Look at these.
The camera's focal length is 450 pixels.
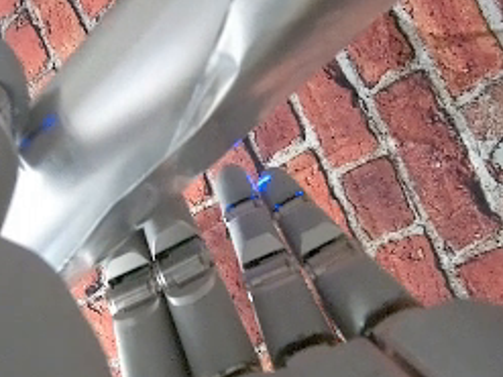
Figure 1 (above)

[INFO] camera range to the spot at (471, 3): 0.574 m.
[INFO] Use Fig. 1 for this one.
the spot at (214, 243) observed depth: 0.610 m.
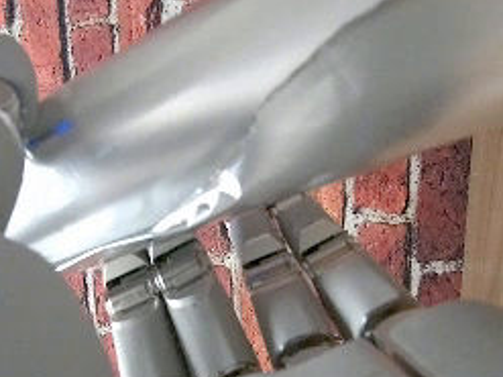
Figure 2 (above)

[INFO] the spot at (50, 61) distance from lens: 0.588 m.
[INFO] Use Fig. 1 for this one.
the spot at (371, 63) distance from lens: 0.589 m.
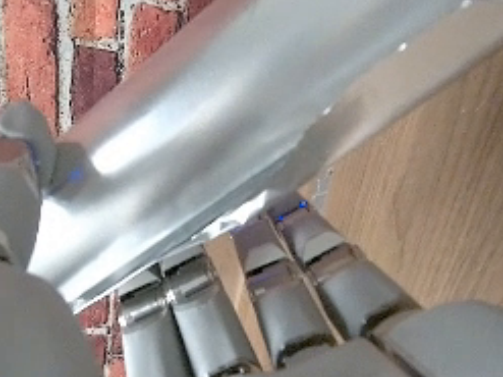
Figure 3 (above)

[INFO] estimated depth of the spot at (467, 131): 0.266 m.
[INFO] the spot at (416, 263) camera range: 0.288 m.
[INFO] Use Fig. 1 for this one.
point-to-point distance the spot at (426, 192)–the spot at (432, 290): 0.107 m.
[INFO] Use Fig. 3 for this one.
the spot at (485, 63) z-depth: 0.260 m.
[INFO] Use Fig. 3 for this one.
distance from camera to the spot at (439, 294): 0.273 m.
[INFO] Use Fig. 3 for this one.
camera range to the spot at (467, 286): 0.257 m.
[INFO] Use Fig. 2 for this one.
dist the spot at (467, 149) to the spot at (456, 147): 0.010 m.
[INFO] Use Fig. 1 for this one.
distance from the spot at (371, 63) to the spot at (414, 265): 0.224 m.
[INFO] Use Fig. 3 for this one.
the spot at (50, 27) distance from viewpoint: 0.504 m.
